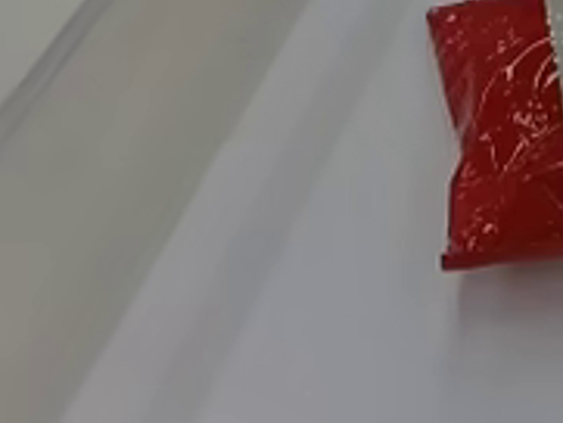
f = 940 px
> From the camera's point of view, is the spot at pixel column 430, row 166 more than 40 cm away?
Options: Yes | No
No
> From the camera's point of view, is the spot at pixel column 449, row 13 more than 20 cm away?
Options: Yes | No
Yes
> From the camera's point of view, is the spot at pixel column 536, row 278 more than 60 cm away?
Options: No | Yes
No
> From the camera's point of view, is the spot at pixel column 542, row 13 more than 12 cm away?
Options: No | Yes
Yes
